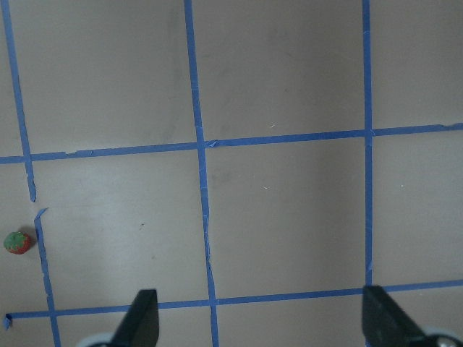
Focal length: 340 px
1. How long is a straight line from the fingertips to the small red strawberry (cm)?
That's about 43.2 cm.
